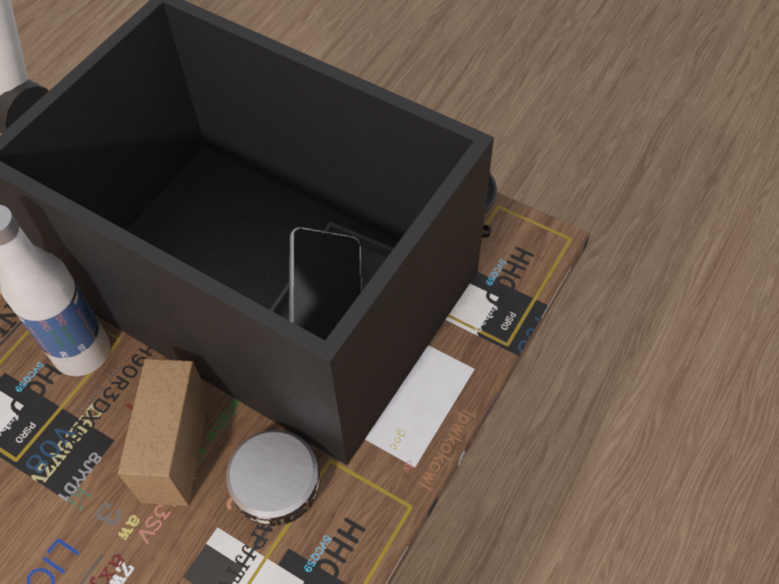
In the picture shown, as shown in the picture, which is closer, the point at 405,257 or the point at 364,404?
the point at 405,257

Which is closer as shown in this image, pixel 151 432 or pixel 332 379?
pixel 332 379

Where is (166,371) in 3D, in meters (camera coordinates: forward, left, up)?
(0.819, 0.207, -0.074)

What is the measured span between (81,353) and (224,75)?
0.320 m

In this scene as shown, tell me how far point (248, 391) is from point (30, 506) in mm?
232

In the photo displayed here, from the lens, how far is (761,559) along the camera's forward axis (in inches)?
64.02

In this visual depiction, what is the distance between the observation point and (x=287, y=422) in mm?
853

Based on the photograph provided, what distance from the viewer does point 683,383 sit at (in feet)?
5.955

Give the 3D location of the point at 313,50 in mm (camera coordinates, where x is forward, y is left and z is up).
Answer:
(2344, 201, 642)

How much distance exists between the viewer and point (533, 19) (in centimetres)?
239.1

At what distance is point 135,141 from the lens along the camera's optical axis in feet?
3.092

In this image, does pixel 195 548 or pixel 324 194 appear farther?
pixel 324 194

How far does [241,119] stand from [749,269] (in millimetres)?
1386

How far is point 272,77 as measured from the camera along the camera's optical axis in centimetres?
87.5

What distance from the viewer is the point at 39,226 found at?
2.667ft

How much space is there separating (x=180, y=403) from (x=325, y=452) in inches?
5.94

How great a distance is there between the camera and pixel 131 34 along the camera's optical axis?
0.861 meters
